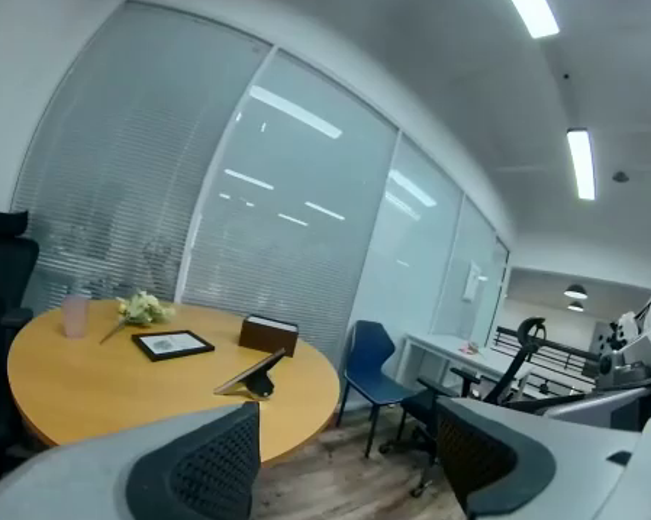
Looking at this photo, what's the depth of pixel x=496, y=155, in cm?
It's 241.0 centimeters away.

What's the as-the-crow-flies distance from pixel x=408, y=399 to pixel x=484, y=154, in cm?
Roughly 304.0 centimeters in a straight line.

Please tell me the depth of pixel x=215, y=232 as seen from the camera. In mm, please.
Approximately 1104 millimeters.

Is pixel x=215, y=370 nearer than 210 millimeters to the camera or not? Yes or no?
no

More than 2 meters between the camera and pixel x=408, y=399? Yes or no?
no

